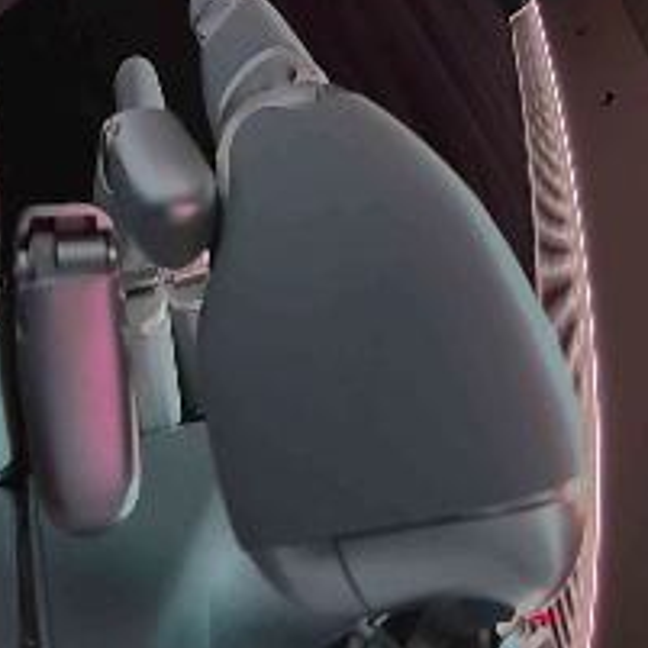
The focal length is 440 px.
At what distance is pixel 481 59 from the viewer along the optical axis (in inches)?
67.91

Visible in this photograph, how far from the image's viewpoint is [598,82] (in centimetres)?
165.4

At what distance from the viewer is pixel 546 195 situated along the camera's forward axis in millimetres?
1644

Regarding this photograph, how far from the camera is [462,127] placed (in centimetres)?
136.6

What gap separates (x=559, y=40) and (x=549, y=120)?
514 millimetres

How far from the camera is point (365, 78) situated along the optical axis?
99.5cm

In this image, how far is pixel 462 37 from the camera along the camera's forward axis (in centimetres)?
161.2

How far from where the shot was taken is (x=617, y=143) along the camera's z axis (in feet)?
4.838

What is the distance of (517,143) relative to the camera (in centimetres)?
177.8

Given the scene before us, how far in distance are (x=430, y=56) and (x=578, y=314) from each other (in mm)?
848

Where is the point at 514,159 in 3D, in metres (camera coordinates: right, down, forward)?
(0.813, -0.503, 1.694)

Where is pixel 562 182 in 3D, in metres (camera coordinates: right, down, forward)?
(0.983, -0.398, 1.611)

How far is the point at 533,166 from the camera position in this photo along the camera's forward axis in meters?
1.761

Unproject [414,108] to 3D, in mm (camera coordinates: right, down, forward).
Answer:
(263, -465, 1134)

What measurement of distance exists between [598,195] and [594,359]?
0.546 metres
